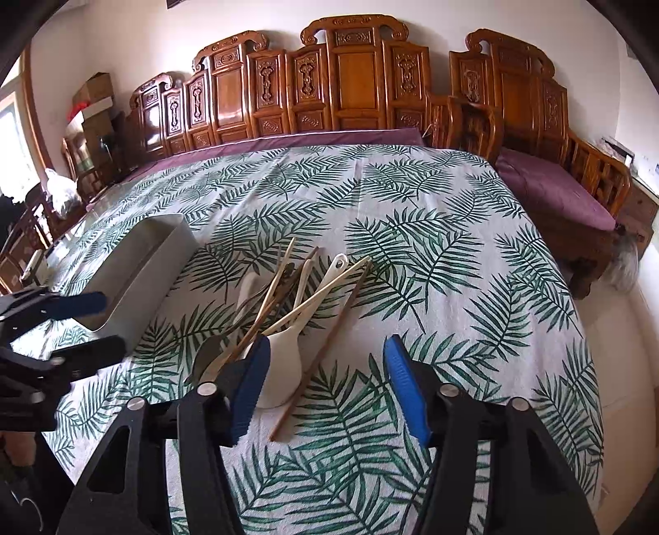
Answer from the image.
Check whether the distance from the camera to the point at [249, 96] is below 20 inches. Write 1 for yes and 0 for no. 0
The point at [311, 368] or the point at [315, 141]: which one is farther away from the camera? Farther: the point at [315, 141]
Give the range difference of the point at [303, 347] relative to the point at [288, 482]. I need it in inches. I'd say 3.2 inches.
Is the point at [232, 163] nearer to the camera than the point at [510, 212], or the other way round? Looks like the point at [510, 212].
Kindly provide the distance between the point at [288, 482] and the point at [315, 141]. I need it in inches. I'd say 42.7 inches.
